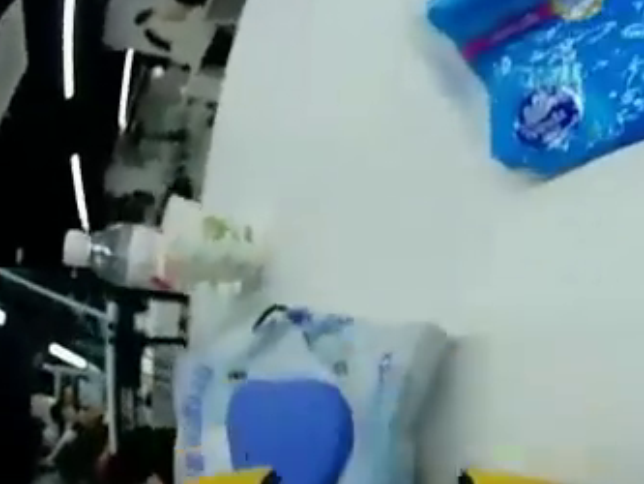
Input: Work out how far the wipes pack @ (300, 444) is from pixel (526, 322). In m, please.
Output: Approximately 0.106 meters
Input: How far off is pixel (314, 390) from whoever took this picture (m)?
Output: Approximately 0.164 meters
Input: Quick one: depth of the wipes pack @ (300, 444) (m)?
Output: Approximately 0.156 meters
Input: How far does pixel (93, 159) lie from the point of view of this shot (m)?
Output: Approximately 4.137 meters
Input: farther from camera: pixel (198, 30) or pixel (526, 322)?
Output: Pixel (198, 30)
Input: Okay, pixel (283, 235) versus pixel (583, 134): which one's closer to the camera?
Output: Pixel (583, 134)
